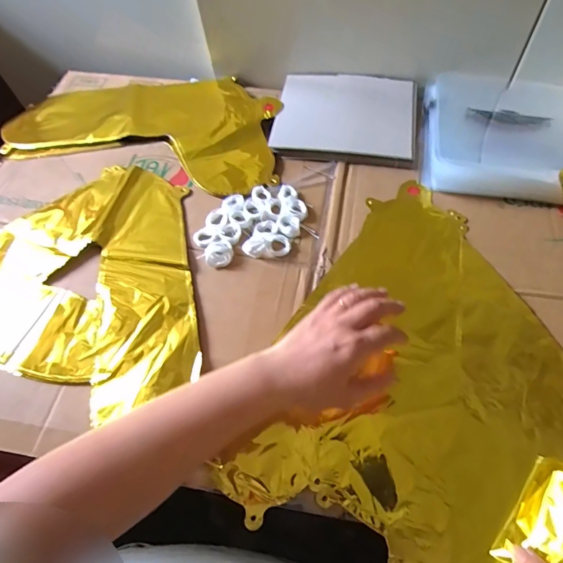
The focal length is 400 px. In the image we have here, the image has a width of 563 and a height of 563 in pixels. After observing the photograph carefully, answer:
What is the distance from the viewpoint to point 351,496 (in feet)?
1.156

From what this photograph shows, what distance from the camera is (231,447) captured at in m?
0.376

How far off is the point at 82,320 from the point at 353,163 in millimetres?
393

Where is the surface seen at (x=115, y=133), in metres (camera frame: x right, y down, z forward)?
(-0.243, -0.218, 0.620)

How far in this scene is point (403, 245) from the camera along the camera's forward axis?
1.564ft

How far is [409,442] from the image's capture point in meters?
0.364

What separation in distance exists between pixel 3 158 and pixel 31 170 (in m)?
0.054

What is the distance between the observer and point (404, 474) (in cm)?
35.4

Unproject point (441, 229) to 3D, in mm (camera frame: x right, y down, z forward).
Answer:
(198, -64, 487)

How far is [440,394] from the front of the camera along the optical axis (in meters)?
0.386

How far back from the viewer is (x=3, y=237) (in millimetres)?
524

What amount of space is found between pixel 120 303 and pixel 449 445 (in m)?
0.371

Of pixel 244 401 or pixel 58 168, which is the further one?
pixel 58 168

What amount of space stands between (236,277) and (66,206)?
0.253 metres

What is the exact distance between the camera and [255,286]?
0.469 m

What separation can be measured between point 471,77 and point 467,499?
23.58 inches

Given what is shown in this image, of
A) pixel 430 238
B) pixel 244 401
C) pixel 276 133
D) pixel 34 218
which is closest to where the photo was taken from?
pixel 244 401

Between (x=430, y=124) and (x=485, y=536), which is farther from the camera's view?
(x=430, y=124)

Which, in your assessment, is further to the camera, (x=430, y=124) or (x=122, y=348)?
(x=430, y=124)

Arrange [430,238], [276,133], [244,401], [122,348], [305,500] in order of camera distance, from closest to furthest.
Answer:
[244,401] → [305,500] → [122,348] → [430,238] → [276,133]

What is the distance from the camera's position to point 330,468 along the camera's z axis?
1.195 feet

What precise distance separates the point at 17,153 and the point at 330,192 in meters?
0.469

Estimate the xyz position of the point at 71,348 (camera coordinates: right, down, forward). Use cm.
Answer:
(-22.0, 7.1, 43.9)
